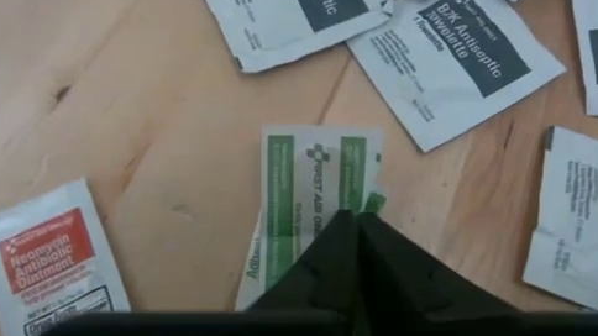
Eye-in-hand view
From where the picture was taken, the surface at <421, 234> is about 11.0 centimetres away.
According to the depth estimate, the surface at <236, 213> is 11.3 centimetres from the camera.
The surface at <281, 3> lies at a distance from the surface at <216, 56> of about 2.6 centimetres.
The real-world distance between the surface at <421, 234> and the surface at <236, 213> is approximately 5.2 centimetres.
